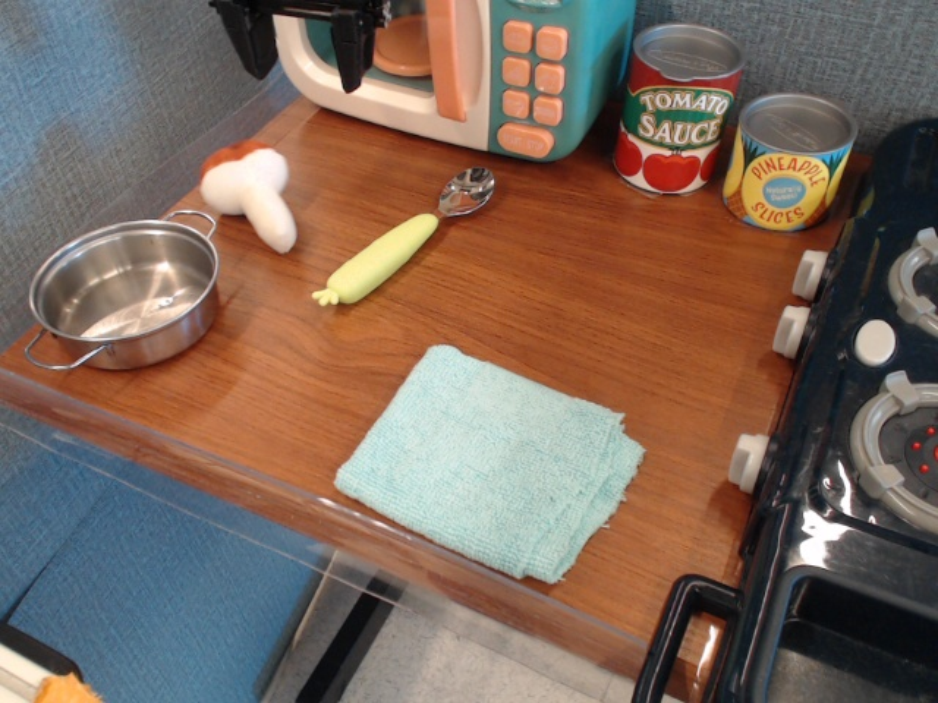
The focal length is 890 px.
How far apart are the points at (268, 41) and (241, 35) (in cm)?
2.7
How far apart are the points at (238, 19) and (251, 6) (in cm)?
1.1
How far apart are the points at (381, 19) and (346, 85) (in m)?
0.04
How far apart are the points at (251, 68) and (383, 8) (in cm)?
8.9
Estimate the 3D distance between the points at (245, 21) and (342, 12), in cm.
5.9
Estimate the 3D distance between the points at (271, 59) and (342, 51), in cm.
6.3
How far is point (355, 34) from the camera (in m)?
0.46
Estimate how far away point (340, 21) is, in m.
0.45
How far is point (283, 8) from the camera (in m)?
0.47
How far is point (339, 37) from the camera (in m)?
0.46
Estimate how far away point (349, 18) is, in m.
0.45
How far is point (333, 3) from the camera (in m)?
0.46
